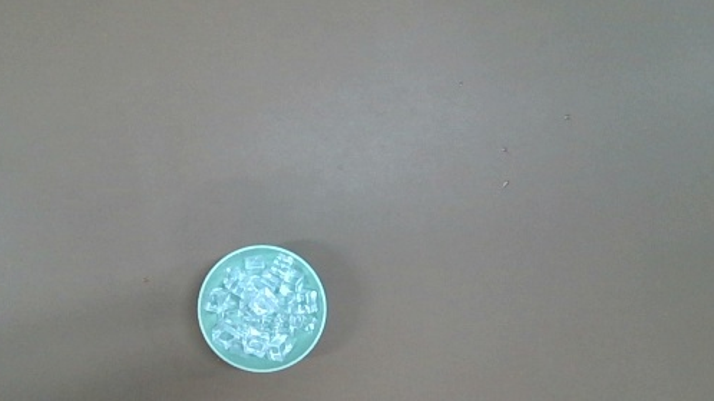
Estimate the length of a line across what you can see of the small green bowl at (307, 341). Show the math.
True size ≈ 13.4 cm
Edges: (263, 245), (263, 371)
Size in the image = 371 - 245 = 126 px
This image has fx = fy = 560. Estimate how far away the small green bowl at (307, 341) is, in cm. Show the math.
Depth = focal length × true size / size in the image = 560 × 13.4 / 126 = 59.6 cm
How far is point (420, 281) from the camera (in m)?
0.63
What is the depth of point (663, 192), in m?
0.64
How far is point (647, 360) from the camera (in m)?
0.65
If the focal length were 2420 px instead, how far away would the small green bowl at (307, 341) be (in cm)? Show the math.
Depth = focal length × true size / size in the image = 2420 × 13.4 / 126 = 257.4 cm
